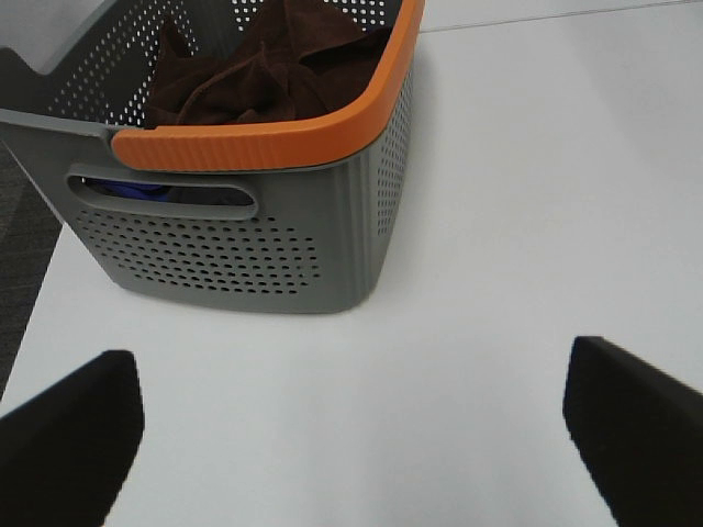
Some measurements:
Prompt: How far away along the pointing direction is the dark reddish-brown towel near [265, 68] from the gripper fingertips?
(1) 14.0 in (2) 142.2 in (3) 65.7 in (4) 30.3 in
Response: (1)

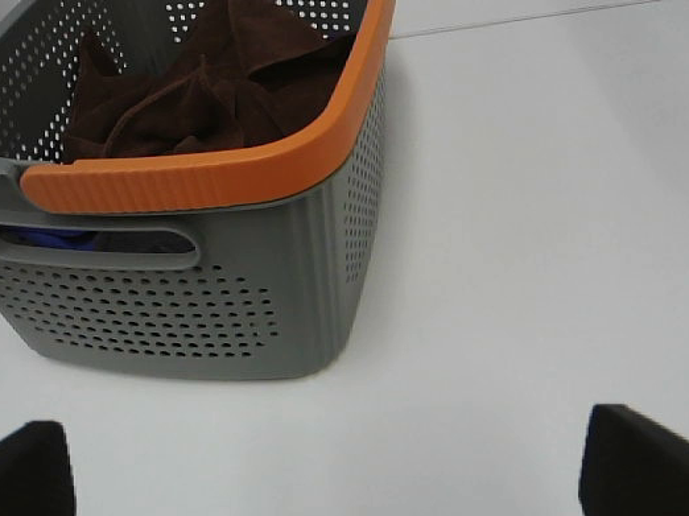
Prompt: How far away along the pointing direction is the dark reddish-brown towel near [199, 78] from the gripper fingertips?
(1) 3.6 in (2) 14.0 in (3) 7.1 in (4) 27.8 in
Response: (2)

